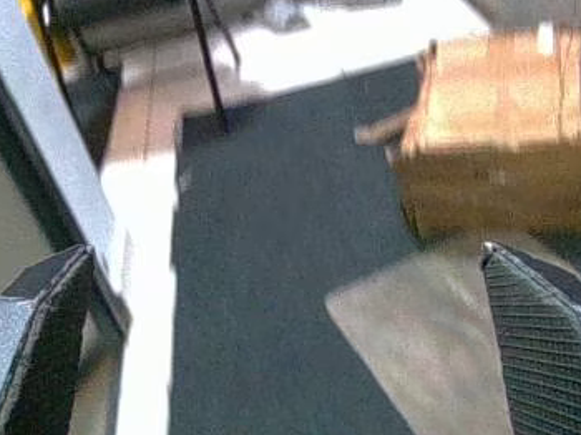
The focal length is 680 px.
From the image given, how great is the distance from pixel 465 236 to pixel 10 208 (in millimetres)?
776

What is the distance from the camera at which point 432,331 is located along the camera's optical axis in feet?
3.643

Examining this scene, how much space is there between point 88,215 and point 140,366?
0.276 m

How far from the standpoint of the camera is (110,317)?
1177 millimetres

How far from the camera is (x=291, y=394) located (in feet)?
3.512

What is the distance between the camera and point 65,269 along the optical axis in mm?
96

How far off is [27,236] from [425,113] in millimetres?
701

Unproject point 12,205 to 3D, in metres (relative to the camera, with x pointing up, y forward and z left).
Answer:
(0.017, 0.965, 0.410)

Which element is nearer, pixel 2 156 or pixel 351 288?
pixel 2 156

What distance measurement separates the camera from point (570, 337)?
0.293ft

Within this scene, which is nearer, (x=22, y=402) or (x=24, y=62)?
(x=22, y=402)

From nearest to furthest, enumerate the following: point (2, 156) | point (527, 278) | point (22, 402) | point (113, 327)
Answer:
point (22, 402) → point (527, 278) → point (2, 156) → point (113, 327)

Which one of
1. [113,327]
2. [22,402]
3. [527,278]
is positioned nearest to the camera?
[22,402]

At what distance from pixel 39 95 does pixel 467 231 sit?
0.776 m

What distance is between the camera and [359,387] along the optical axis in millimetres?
1057

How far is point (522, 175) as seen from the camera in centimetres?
114.2

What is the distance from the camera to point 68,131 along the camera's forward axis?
1159 mm

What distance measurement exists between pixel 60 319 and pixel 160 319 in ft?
3.882

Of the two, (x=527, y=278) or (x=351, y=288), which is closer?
(x=527, y=278)

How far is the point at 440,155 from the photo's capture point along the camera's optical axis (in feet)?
3.769

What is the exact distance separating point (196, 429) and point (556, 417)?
102.1cm

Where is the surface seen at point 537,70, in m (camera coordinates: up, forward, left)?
(0.255, 1.225, -0.421)

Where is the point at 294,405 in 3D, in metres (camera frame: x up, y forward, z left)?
(-0.285, 1.054, -0.004)
